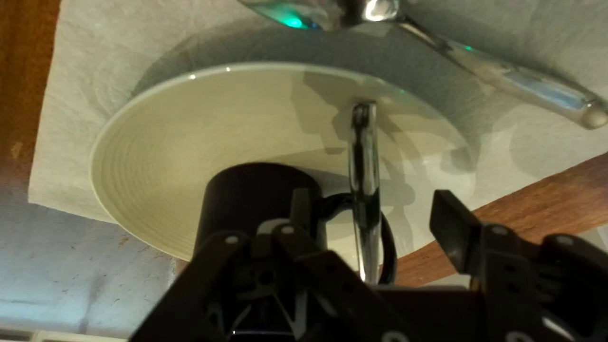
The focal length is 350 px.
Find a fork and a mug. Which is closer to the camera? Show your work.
Fork: at (365, 175), depth ≈ 16.2 cm
Mug: at (252, 204), depth ≈ 19.6 cm
Depths: 16.2 < 19.6
Answer: fork
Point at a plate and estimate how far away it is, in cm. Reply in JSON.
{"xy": [147, 156], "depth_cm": 19.0}
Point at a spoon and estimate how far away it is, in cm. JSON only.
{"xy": [468, 57], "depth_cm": 14.9}
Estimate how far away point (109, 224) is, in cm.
28.8
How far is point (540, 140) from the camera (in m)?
0.206
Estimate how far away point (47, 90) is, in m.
0.170
